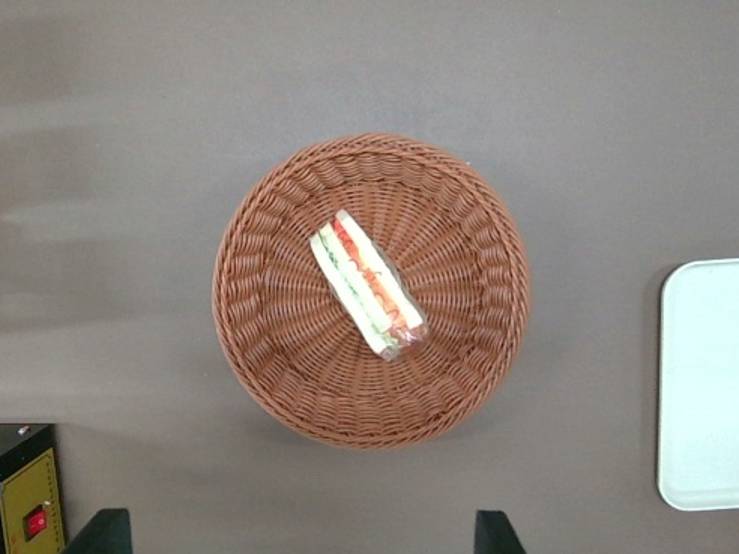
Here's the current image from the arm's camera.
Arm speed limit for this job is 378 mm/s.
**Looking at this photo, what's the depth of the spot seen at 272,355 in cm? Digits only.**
58

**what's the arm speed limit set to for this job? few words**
378 mm/s

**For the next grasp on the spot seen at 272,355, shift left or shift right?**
left

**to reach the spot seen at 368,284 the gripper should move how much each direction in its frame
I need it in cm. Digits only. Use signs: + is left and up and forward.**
(-3, +4, +34)

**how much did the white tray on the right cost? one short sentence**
I can't tell its price from the photo.

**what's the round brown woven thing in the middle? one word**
Basket

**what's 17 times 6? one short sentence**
17 times 6 is 102.

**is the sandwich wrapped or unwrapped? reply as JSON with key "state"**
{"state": "wrapped"}

